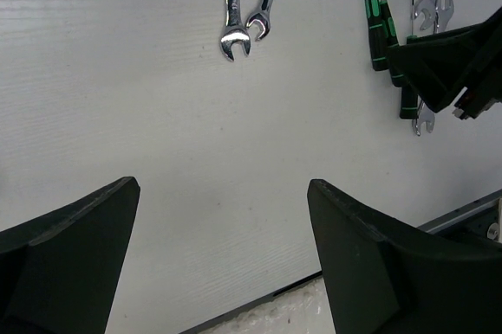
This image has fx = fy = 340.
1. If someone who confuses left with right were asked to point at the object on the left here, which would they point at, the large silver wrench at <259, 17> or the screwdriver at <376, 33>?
The screwdriver
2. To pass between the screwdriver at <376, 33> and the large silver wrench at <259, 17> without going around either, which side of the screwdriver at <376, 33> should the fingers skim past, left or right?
Left
